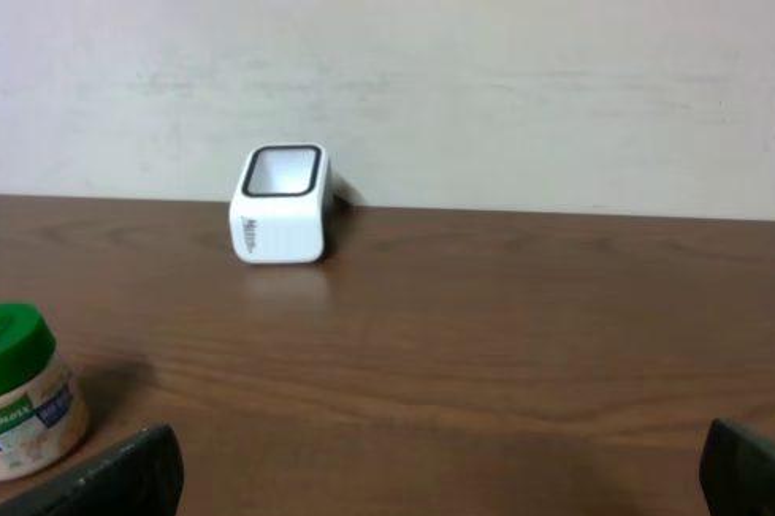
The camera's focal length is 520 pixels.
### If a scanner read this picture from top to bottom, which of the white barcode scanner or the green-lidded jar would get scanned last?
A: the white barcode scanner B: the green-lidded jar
B

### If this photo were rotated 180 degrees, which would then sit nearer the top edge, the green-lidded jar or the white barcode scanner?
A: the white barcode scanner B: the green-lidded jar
B

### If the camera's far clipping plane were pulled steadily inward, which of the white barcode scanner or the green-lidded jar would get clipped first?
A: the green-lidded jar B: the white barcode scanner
B

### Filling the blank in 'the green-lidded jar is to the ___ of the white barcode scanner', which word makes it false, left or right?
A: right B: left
A

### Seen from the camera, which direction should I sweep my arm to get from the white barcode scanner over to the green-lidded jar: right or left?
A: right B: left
B

